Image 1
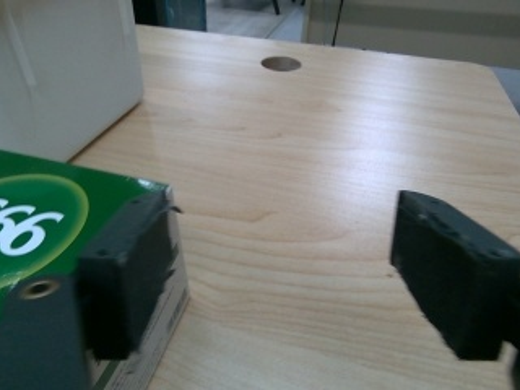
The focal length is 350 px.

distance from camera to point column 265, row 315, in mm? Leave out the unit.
175
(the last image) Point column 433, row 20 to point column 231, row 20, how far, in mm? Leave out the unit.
1825
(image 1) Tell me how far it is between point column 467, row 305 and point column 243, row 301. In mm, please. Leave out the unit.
127
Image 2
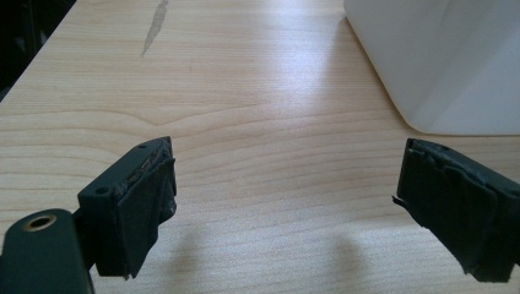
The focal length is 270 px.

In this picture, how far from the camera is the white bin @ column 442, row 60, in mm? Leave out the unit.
124
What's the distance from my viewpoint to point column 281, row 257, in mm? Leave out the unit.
107
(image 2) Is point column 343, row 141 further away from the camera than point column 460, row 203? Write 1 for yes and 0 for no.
1
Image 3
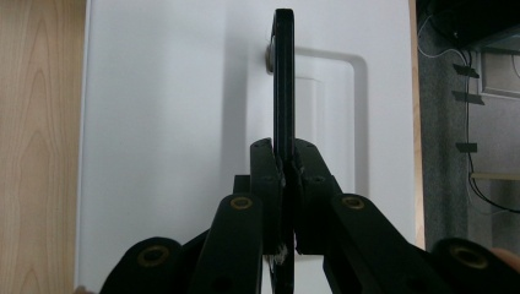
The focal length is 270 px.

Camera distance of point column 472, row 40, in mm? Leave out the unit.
1191
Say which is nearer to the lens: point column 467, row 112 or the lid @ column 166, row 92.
lid @ column 166, row 92
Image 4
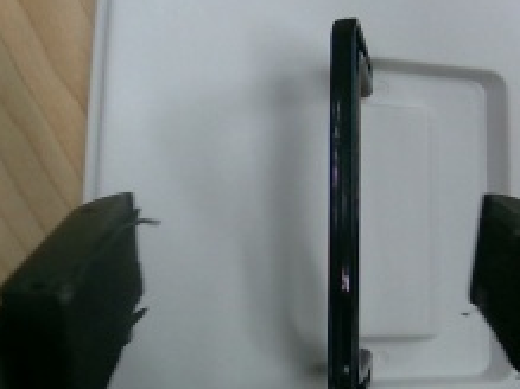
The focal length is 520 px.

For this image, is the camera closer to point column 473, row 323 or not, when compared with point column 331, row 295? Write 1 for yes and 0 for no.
0
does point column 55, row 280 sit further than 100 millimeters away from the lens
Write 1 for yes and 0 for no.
0
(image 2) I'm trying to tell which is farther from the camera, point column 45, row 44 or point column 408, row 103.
point column 45, row 44
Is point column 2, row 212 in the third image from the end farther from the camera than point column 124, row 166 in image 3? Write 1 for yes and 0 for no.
0
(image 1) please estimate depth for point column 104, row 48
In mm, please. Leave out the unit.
262
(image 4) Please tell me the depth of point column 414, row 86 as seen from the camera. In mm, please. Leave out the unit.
185
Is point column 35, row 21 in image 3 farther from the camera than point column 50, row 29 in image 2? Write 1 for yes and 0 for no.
0
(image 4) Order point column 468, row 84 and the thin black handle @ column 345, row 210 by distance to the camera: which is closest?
thin black handle @ column 345, row 210
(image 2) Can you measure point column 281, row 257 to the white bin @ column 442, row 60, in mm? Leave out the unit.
116
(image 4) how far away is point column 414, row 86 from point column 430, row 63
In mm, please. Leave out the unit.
10
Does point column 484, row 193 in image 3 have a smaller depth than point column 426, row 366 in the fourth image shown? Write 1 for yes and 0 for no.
0
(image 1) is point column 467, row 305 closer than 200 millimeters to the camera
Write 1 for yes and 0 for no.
1
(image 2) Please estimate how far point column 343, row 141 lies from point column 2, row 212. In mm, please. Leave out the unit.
163
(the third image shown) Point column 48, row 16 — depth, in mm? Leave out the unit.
259
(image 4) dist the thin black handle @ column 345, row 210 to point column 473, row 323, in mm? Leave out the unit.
85
